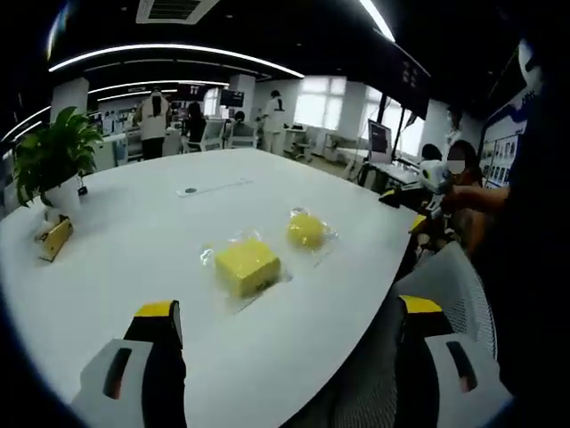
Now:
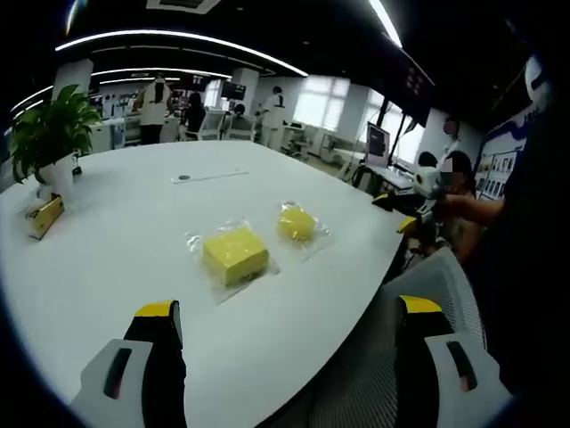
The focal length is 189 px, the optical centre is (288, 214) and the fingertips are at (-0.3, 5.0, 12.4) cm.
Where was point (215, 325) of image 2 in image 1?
[231, 335]
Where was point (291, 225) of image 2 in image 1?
[300, 231]
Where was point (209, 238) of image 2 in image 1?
[221, 251]
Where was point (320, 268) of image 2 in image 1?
[331, 272]
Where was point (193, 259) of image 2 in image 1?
[207, 272]
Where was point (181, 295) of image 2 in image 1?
[193, 306]
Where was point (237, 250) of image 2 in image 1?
[249, 260]
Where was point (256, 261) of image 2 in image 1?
[268, 270]
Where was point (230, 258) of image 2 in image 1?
[242, 269]
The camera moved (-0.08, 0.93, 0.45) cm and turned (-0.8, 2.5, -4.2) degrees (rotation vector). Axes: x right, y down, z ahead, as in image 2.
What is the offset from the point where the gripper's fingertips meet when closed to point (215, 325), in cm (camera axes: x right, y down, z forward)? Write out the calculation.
Match in image 1: (231, 335)
Lens distortion: too large to triangulate
Depth ≈ 19.4 cm
Right of the camera ≈ -9.1 cm
Down from the camera ≈ 13.9 cm
From the fingertips = (right, down, depth) − fingertips = (-9.1, 13.9, 19.4) − (-0.3, 5.0, 12.4) = (-8.8, 8.9, 7.0) cm
Between the fingers? no
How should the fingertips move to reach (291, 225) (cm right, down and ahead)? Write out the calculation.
Match in image 1: (300, 231)
Lens distortion: small
Without the rotation = (300, 231) rotated by (0.8, -2.5, 4.2) degrees = (291, 229)
Parallax in y = 229 − 225 = 4 px, too small to triangulate
Depth ≈ 38.0 cm
Right of the camera = (x − centre x) × depth / focal length = (291 − 288) × 38.0 / 189 = 0.6 cm
Down from the camera = (y − centre y) × depth / focal length = (225 − 214) × 38.0 / 189 = 2.2 cm
From the fingertips = (right, down, depth) − fingertips = (0.6, 2.2, 38.0) − (-0.3, 5.0, 12.4) = (0.9, -2.8, 25.6) cm
Between the fingers? no
